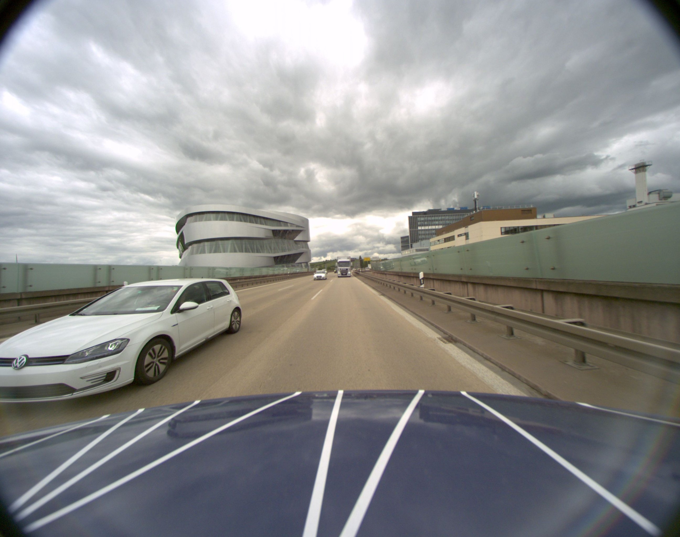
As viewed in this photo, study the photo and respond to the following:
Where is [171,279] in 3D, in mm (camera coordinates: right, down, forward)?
(-10907, 527, 15356)

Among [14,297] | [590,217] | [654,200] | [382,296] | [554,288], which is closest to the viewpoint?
[554,288]

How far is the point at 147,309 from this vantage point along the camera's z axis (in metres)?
4.95

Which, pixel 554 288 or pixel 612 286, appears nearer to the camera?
pixel 612 286

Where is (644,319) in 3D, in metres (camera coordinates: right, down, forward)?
(4.11, 0.66, 3.24)

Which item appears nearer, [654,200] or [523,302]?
[523,302]

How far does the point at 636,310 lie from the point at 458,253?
5.25m

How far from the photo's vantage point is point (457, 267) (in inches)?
341

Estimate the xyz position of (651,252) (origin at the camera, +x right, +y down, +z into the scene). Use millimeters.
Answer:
(4097, -252, 3160)

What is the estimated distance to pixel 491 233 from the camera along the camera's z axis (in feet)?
218

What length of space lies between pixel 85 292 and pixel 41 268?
5.81 feet

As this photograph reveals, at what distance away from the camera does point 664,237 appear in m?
2.99

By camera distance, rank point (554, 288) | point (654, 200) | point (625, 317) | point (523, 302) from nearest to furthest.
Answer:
point (625, 317) → point (554, 288) → point (523, 302) → point (654, 200)

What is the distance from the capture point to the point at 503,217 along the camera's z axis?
68.6 m

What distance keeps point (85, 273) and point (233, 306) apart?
30.6ft

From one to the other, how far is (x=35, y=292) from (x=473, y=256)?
50.0ft

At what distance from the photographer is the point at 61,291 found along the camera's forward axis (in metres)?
9.38

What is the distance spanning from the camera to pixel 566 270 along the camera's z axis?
4407mm

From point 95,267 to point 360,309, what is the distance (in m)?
11.9

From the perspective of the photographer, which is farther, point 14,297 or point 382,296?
point 382,296

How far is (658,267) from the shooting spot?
10.3ft

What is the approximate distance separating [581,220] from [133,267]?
317 feet

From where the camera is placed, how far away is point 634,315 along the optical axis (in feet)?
11.0
